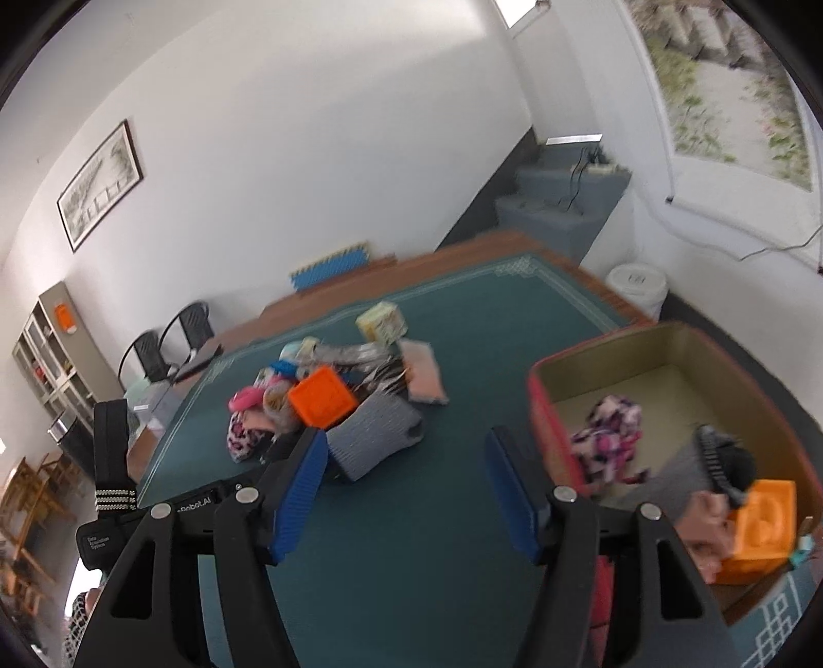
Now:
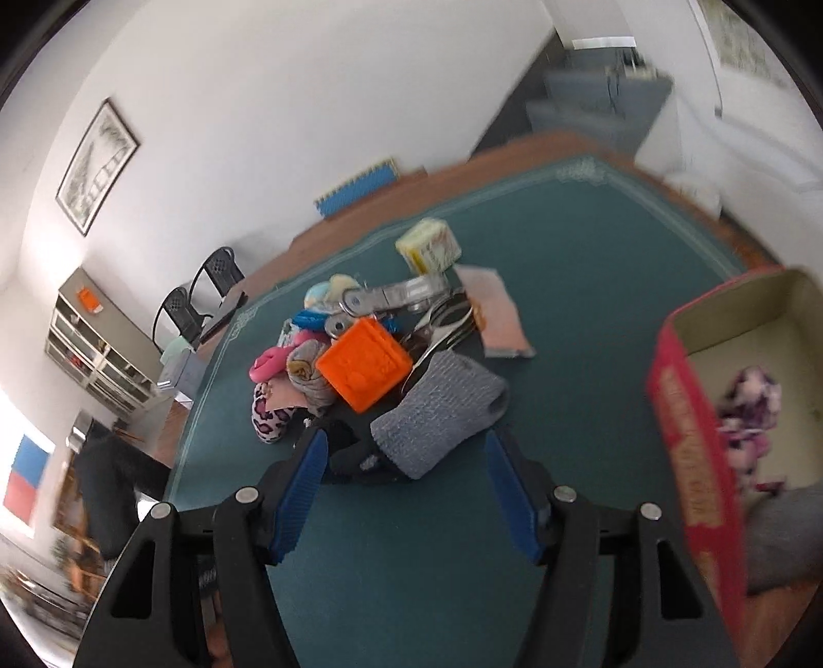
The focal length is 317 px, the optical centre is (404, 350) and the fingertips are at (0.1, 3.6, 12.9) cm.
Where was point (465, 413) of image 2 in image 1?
[389, 434]
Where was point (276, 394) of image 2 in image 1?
[250, 420]
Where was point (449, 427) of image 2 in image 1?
[377, 441]
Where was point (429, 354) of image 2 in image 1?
[370, 397]
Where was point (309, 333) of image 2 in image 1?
[283, 376]
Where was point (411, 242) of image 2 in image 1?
[368, 319]
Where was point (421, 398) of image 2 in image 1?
[359, 419]
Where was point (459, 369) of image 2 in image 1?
[387, 402]
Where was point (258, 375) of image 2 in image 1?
[236, 405]
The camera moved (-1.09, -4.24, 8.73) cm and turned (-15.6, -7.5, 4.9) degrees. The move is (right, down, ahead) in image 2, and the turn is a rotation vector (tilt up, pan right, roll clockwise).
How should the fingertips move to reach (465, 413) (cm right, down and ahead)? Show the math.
In image 1: (389, 434)
Lens distortion: small
With the camera's turn undone = (389, 434) rotated by (15.6, 7.5, -4.9) degrees = (434, 345)
Parallax in y = 345 - 413 = -68 px
Pixels from centre = 345 - 350 = -5 px
Depth = (focal length × move down - pixels from centre × move ahead) / parallax = (317 × (-4.24) - (-5) × 8.73) / (-68) = (-1344.08 - (-43.65)) / (-68) = -1300.43 / (-68) = 19.1 cm
Right of the camera = (x - centre x) × depth / focal length = (465 - 404) × 19.1 / 317 = 3.7 cm
Down from the camera = (y - centre y) × depth / focal length = (413 - 350) × 19.1 / 317 = 3.8 cm
From the fingertips = (right, down, depth) - fingertips = (3.7, 3.8, 19.1) - (0.1, 3.6, 12.9) = (3.6, 0.2, 6.2) cm
Would closing now pinch that exact spot? no
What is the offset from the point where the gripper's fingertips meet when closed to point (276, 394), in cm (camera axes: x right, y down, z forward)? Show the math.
In image 1: (250, 420)
Lens distortion: too large to triangulate
Depth ≈ 28.0 cm
Right of the camera ≈ -12.1 cm
Down from the camera ≈ 4.1 cm
From the fingertips = (right, down, depth) - fingertips = (-12.1, 4.1, 28.0) - (0.1, 3.6, 12.9) = (-12.2, 0.5, 15.1) cm
Would closing now pinch that exact spot? no
